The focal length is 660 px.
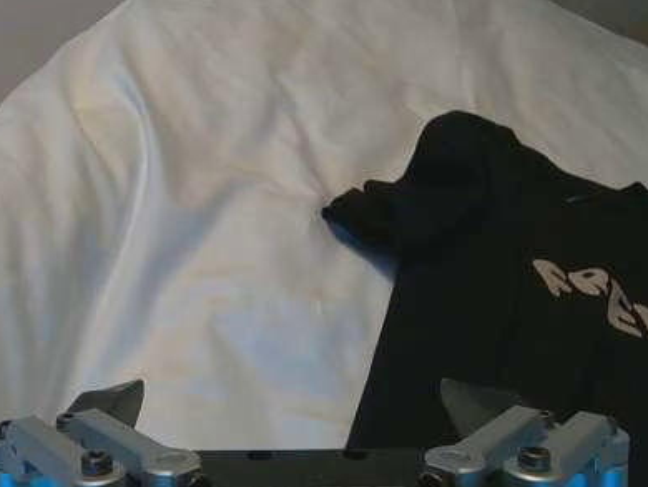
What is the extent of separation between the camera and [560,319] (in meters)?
0.495

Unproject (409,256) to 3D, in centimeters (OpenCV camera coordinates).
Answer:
(5.9, 0.9, 47.0)

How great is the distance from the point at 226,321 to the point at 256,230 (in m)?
0.091

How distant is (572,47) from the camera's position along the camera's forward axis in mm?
1215

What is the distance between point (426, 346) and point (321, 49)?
0.450m

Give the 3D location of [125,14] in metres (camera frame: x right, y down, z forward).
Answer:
(-0.211, -0.244, 0.676)

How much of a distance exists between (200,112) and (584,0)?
11.386 ft

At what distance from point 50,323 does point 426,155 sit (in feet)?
1.185

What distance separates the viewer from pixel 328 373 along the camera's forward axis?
380 mm

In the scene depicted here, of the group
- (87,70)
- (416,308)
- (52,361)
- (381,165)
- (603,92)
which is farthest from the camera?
(603,92)

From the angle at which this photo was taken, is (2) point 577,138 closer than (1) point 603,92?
Yes

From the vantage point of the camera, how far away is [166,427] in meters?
0.326

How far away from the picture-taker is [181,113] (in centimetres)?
53.2

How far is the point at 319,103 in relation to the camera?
641 millimetres

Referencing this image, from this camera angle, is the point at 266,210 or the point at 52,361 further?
the point at 266,210

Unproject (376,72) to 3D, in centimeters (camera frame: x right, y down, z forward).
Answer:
(5.9, -19.9, 77.0)

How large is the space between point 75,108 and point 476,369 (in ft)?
1.107

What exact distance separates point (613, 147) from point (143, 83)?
62.8cm

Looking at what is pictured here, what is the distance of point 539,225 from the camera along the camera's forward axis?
1.962 ft

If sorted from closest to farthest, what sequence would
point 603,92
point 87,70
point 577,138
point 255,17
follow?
point 87,70 < point 255,17 < point 577,138 < point 603,92

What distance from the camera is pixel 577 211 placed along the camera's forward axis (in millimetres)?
669

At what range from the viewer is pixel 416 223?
485 millimetres

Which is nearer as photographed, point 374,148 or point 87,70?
point 87,70
